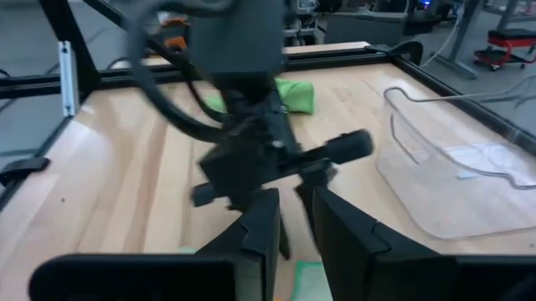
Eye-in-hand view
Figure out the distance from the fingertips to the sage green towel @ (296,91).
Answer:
40.7cm
